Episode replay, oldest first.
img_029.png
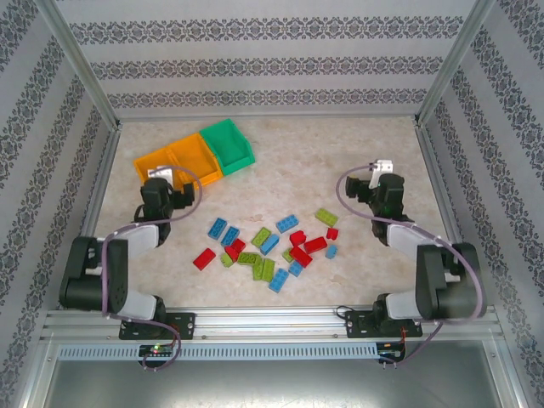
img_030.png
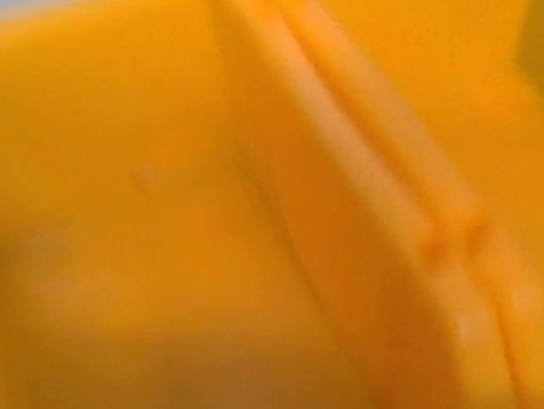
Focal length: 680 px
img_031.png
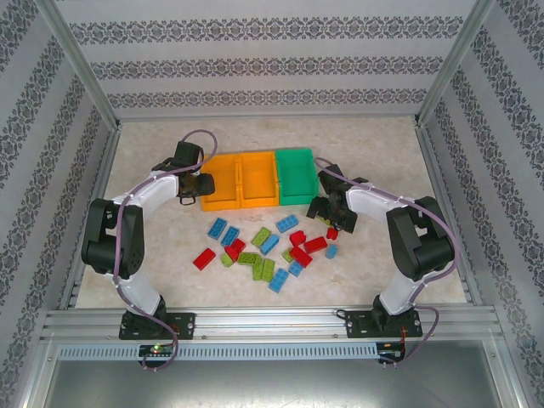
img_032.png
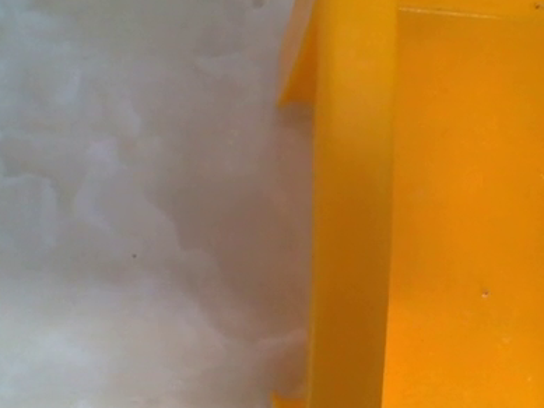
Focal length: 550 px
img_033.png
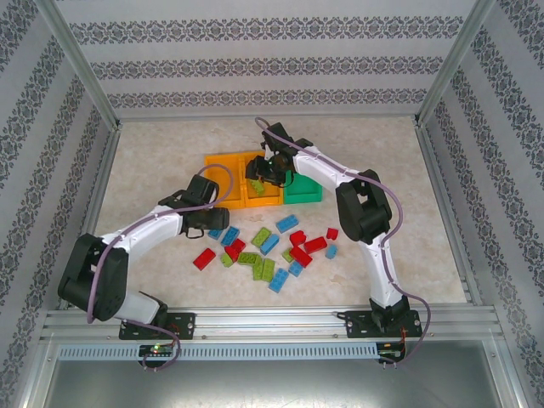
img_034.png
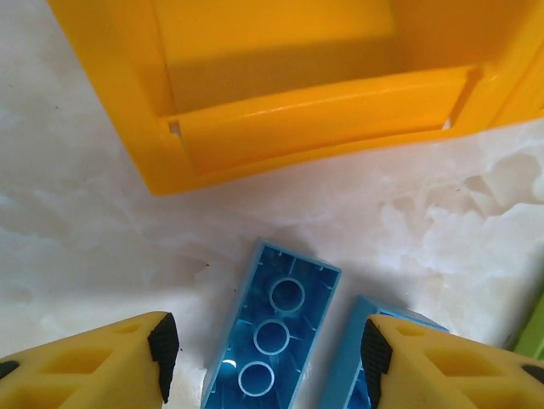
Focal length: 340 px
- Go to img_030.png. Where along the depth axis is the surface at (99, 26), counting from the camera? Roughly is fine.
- Approximately 200 millimetres.
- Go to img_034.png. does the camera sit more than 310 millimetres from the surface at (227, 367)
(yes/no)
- No.
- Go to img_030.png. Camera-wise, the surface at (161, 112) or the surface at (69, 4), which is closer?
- The surface at (69, 4).
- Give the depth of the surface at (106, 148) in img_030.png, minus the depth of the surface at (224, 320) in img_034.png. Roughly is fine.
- 88 millimetres.
